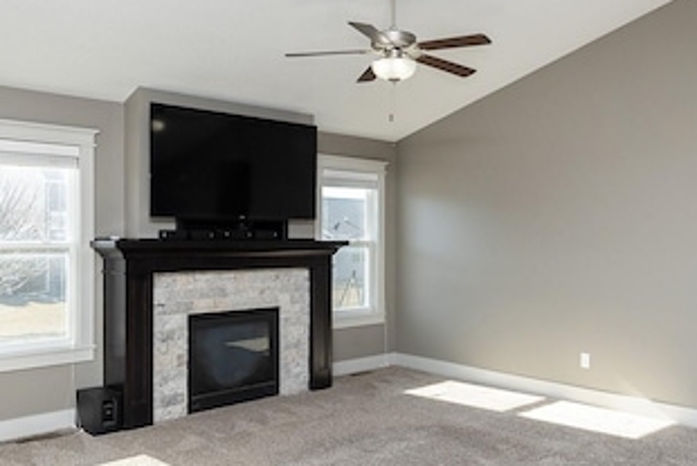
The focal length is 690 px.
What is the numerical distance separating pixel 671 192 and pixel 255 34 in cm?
322

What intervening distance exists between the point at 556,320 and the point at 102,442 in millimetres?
3570

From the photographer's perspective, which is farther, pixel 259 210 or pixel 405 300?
pixel 405 300

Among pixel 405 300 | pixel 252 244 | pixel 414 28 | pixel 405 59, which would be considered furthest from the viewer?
pixel 405 300

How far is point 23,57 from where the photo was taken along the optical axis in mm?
4790

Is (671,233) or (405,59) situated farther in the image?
(671,233)

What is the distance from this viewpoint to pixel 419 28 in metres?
4.87

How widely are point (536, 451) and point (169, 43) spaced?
12.0 feet

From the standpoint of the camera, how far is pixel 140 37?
474 centimetres

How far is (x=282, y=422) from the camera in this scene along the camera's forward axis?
208 inches

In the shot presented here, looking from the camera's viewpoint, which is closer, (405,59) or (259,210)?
(405,59)

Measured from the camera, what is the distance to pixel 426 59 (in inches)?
152

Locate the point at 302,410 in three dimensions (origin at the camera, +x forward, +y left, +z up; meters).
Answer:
(5.61, 0.34, -1.43)

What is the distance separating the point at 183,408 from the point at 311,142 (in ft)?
8.17

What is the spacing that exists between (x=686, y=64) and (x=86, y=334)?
491 centimetres

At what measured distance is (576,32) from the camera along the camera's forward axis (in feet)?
17.0

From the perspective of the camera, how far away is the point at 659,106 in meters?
4.90

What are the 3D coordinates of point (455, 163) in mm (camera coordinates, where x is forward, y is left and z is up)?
(6642, -1072, 683)

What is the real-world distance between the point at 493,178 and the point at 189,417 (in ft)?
10.7

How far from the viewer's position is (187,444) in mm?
4793

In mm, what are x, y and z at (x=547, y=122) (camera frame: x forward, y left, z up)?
(5755, -1739, 956)

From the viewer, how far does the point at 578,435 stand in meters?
4.59

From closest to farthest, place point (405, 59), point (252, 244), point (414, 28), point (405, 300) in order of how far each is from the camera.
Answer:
point (405, 59), point (414, 28), point (252, 244), point (405, 300)
